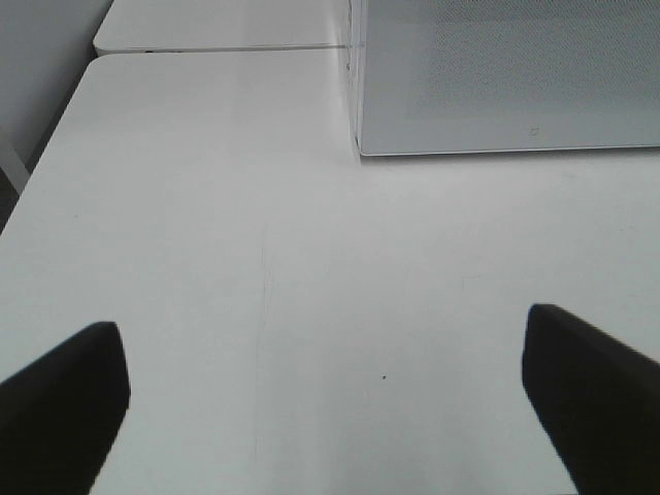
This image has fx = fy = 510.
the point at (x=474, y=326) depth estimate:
41.0 centimeters.
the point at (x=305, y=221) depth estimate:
49.0 centimeters.
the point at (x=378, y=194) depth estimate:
51.2 centimeters.
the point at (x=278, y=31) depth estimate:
73.3 centimeters.
